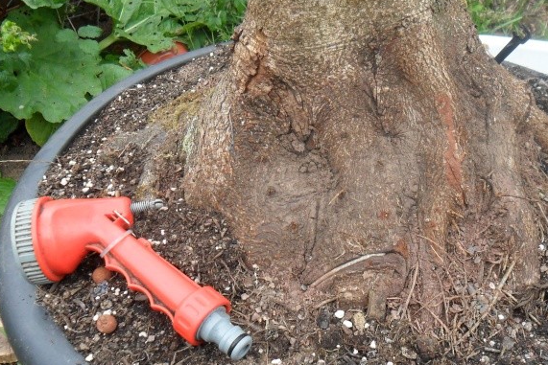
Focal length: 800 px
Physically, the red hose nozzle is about 18.5 centimetres in length.
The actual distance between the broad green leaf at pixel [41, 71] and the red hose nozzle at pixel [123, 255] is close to 39.5 centimetres.
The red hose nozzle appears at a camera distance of 55.7 centimetres.
